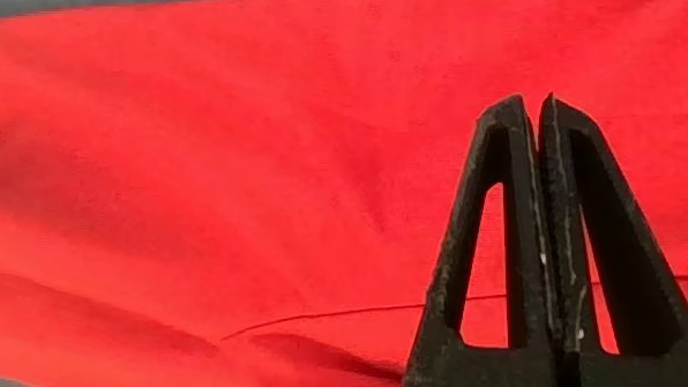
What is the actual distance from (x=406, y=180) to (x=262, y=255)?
0.050 m

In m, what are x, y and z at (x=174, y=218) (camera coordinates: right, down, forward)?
(-0.051, 0.008, 0.246)

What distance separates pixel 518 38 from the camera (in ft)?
0.658

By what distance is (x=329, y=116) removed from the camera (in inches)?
9.00

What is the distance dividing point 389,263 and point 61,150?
13.0cm

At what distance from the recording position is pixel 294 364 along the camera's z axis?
0.229m

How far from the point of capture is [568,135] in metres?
0.109

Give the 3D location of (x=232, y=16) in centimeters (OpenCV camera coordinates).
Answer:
(-3.4, -5.6, 24.3)

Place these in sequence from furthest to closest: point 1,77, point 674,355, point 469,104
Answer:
point 1,77
point 469,104
point 674,355

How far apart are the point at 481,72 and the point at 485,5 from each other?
0.063 ft

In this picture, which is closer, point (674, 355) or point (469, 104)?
point (674, 355)

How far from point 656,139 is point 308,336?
0.384ft

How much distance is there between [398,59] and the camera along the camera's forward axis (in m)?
0.219

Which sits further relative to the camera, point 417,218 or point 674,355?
point 417,218

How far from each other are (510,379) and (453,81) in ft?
0.465

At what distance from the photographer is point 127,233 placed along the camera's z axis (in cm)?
25.5

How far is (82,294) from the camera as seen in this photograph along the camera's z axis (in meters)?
0.274

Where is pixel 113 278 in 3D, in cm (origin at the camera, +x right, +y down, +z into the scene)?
(-7.2, 2.7, 25.7)

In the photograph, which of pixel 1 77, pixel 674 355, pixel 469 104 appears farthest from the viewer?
pixel 1 77

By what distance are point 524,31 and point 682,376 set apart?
0.458ft

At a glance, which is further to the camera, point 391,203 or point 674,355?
point 391,203

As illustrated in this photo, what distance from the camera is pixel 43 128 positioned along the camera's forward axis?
0.278m

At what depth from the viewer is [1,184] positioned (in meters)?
0.283
